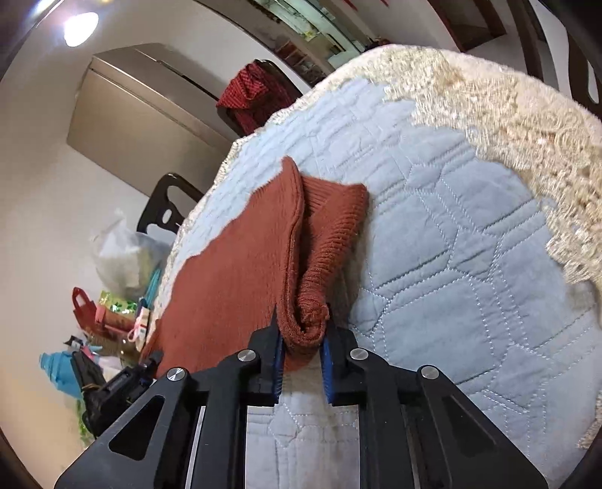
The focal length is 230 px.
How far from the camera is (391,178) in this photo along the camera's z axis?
141mm

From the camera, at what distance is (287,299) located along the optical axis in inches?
4.37

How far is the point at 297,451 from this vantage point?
0.10m

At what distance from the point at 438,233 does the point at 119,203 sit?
1.45 meters

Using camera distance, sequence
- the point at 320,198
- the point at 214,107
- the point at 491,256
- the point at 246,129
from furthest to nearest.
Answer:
the point at 214,107 → the point at 246,129 → the point at 320,198 → the point at 491,256

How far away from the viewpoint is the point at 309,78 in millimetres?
2316

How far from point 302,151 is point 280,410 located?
0.26m

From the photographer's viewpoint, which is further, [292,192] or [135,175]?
[135,175]

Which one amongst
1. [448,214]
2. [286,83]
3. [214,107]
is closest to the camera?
[448,214]

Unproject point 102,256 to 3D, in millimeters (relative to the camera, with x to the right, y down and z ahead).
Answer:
(-814, 12, 710)

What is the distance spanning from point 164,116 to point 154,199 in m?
0.43

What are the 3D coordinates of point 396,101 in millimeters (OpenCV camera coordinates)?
(93, -146, 174)

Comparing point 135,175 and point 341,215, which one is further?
point 135,175

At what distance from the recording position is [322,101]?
0.31 metres

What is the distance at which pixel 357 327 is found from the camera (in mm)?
114

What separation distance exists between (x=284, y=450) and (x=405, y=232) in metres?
0.15

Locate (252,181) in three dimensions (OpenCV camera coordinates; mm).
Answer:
(-72, -110, 342)

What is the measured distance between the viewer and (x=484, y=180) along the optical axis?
9.0cm

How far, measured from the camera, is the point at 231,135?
3.404 feet

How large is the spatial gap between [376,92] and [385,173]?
0.14 m

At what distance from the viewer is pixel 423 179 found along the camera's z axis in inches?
4.80

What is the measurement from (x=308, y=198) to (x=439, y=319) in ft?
0.42

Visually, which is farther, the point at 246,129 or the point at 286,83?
the point at 246,129
